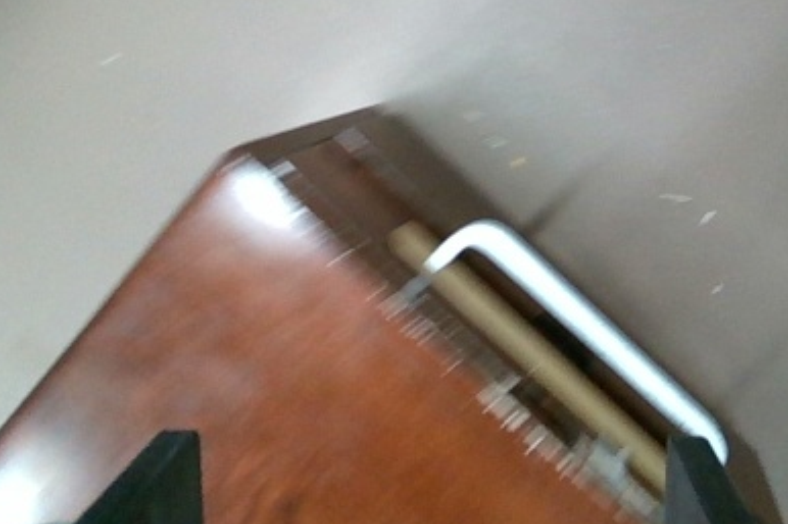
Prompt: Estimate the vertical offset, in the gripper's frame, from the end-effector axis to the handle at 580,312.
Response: Down: 2.6 cm

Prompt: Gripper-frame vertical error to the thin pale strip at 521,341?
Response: Down: 4.0 cm

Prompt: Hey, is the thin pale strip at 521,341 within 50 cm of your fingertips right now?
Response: Yes

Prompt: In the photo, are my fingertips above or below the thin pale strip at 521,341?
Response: Below

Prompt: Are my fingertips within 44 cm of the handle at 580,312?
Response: Yes

